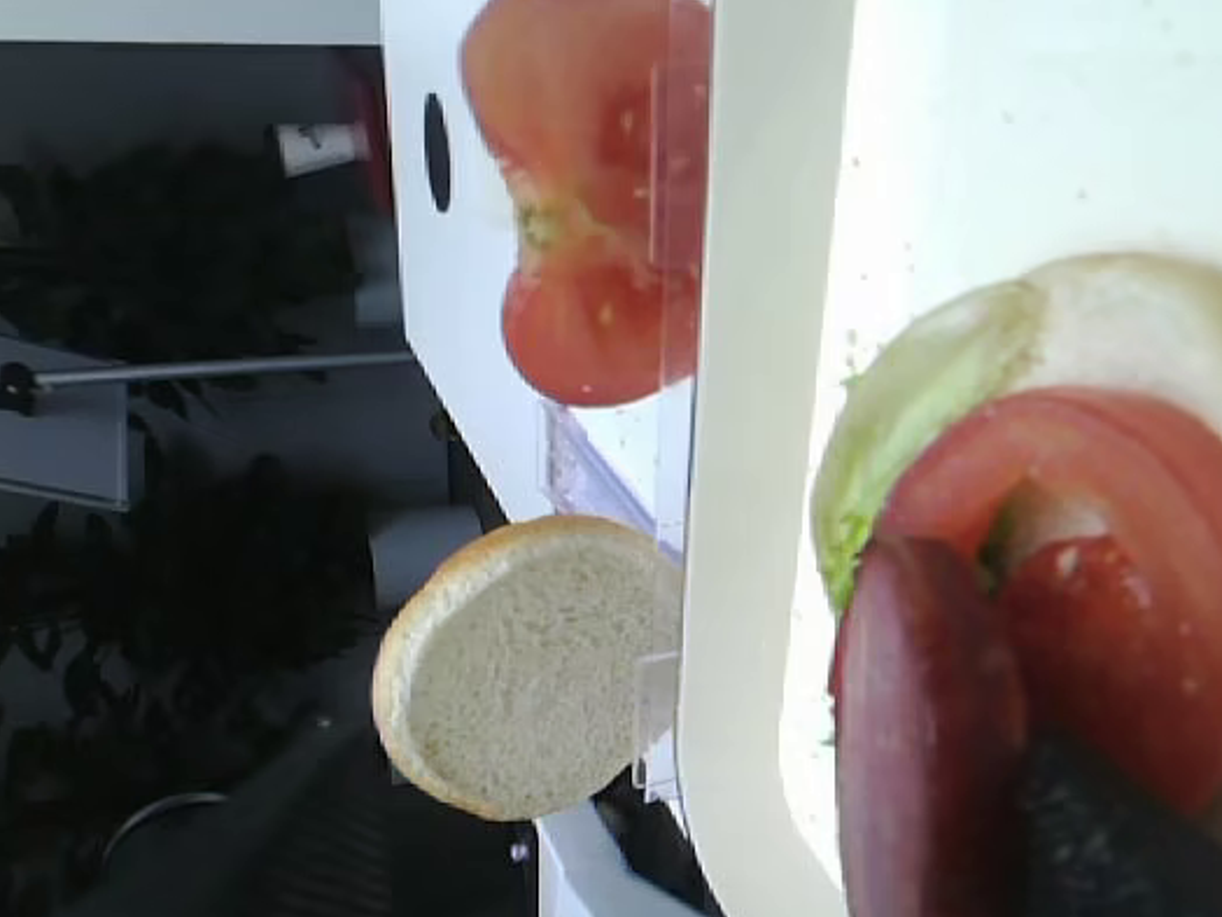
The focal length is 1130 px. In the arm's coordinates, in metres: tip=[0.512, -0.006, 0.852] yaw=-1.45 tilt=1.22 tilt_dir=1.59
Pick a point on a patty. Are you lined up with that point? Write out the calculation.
Patty: pixel (922, 789)
Spot straight below the gripper: (884, 777)
Gap right in the image ≈ 0.009 m
Gap up in the image ≈ 0.004 m
Image right, in the arm's axes = (cos(yaw), sin(yaw)) = (cos(-1.45), sin(-1.45)) = (0.121, -0.993)
Image up, in the arm's axes = (-sin(yaw), cos(yaw)) = (0.993, 0.121)
Move = gap right * image right + gap up * image up = 0.009 * (0.121, -0.993) + 0.004 * (0.993, 0.121) = (0.005, -0.008) m
Target = tip + move = (0.512, -0.006) + (0.005, -0.008) = (0.517, -0.014) m
Length of the move = sqrt(0.005^2 + (-0.008)^2) = 0.009 m
Lined up (within 0.02 m)? 0.009 < 0.02, so yes
